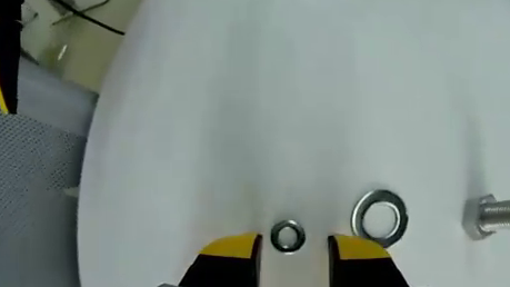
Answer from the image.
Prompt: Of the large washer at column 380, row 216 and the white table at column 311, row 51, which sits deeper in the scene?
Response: That would be the white table.

